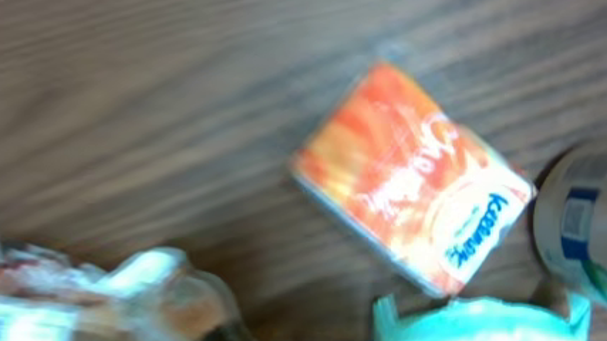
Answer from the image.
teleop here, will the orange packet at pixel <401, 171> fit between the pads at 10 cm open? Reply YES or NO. YES
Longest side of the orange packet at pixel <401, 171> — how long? That's around 7 cm.
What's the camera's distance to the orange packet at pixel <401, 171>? Close to 16 cm.
